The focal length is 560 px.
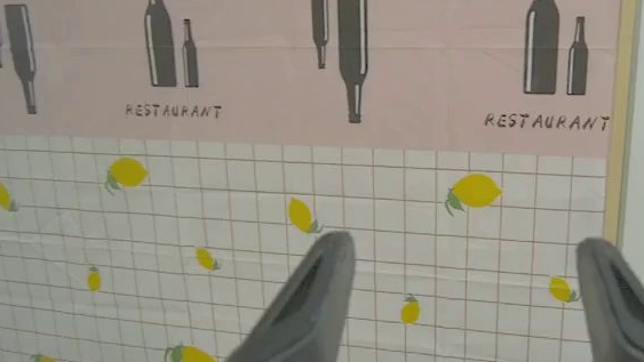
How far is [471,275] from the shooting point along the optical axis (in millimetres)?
823

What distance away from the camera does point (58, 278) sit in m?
1.145

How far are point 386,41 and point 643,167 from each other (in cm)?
46.8

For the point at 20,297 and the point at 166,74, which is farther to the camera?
the point at 20,297

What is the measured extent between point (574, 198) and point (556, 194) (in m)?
0.026

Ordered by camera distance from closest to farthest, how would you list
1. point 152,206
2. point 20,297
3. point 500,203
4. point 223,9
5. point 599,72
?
point 599,72 < point 500,203 < point 223,9 < point 152,206 < point 20,297

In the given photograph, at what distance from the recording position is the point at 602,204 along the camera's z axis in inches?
28.77

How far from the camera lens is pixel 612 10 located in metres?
0.691

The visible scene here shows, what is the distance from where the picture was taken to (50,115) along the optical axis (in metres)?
1.073

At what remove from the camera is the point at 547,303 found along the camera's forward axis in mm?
782

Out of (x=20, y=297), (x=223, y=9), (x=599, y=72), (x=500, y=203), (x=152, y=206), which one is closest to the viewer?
(x=599, y=72)

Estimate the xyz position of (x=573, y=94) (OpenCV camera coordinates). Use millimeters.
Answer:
(341, -121, 726)

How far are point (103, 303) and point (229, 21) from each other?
1.855ft

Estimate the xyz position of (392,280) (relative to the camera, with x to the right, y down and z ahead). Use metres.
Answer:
(0.111, 0.155, 0.877)

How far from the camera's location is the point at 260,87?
0.911 meters

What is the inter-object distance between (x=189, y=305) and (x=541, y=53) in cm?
72.0

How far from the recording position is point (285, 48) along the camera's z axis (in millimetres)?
883

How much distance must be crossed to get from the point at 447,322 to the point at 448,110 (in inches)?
12.87

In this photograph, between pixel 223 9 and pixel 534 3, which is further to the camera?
pixel 223 9

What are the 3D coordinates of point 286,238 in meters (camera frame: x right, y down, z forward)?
(-0.053, 0.092, 0.941)

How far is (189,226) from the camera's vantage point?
1.008m

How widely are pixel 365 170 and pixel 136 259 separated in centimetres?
45.6

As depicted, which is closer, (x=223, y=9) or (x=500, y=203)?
(x=500, y=203)
